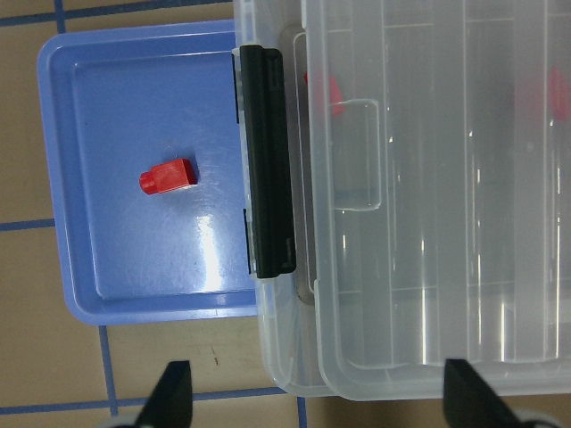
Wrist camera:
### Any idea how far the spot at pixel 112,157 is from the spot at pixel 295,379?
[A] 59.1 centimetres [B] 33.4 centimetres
[B]

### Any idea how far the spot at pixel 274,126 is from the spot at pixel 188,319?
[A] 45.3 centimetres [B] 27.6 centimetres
[B]

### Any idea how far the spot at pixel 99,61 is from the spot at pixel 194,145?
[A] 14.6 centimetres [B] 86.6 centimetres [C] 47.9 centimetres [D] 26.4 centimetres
[A]

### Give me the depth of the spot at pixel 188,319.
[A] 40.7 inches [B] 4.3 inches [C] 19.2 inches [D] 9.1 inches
[C]

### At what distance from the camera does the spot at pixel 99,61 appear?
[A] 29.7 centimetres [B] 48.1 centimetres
[B]

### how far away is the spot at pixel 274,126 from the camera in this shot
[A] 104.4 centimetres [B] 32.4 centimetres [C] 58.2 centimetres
[B]

